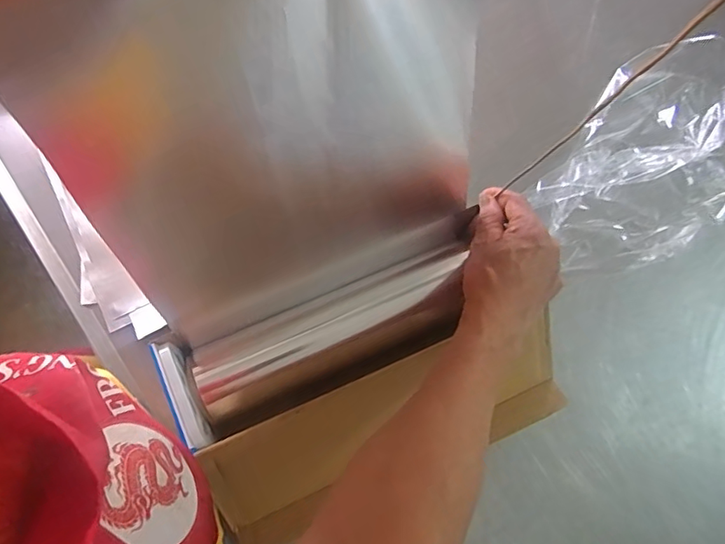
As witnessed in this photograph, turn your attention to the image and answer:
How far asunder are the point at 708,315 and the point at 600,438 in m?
0.20

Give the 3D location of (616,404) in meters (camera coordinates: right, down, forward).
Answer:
(0.272, 0.142, 0.561)

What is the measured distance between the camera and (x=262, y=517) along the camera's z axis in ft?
1.53

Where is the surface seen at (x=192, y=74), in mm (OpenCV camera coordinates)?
(-102, -118, 297)

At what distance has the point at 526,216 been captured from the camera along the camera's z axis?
448 millimetres

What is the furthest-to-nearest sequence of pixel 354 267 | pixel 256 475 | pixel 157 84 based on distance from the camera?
pixel 354 267
pixel 256 475
pixel 157 84

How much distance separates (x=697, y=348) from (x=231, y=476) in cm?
52.0

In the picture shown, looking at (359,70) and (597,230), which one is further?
(597,230)

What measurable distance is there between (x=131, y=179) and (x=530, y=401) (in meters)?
0.42

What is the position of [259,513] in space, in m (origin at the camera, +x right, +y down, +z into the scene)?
(-0.096, 0.224, 0.465)

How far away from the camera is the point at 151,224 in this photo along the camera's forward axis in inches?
13.82

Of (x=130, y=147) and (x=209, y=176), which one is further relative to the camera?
(x=209, y=176)

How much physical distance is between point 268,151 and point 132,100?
96 millimetres

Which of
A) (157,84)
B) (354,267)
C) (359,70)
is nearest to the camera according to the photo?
(157,84)

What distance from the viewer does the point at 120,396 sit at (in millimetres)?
359

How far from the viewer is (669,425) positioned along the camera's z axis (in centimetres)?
55.7

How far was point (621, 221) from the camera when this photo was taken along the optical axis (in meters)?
0.61

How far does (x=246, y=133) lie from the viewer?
0.34m

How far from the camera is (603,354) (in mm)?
586

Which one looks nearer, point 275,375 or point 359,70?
point 359,70

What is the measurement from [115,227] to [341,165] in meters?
0.17

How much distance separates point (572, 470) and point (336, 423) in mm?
262

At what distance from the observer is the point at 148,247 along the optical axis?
0.36 meters
